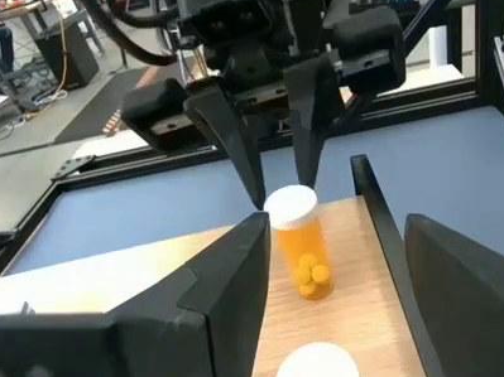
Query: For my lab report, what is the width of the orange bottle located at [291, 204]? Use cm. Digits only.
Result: 2.3
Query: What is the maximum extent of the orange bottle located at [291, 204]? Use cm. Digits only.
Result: 6.2
